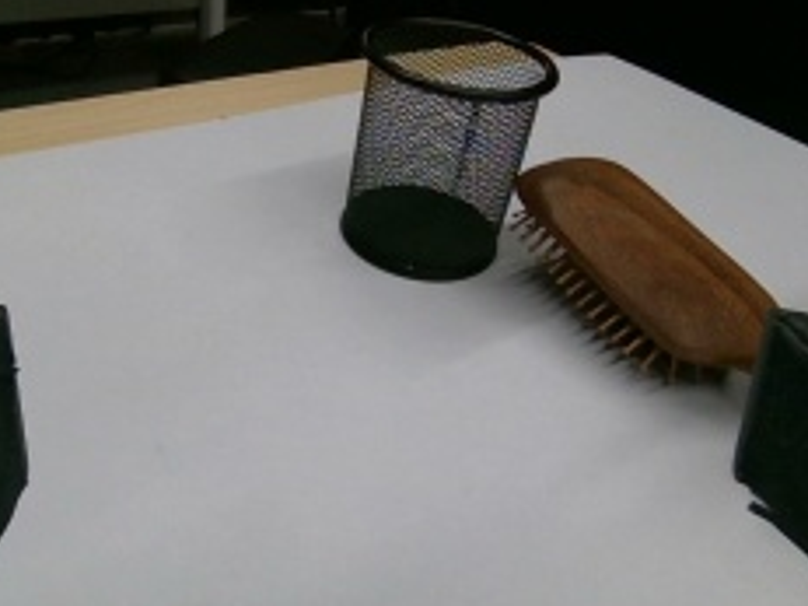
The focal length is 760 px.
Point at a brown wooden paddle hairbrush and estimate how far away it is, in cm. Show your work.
Position in the image: (655, 285)
Edges: (588, 325), (683, 218)
Size in the image = √((683 − 588)² + (325 − 218)²) = 143 px
Actual size ≈ 6.6 cm
Distance = focal length × actual size ÷ size in the image = 760 × 6.6 ÷ 143 = 35.1 cm
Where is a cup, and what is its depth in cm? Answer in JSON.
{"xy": [449, 141], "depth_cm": 32.6}
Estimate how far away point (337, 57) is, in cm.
112.7
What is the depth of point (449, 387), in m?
0.32
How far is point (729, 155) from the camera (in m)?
0.54
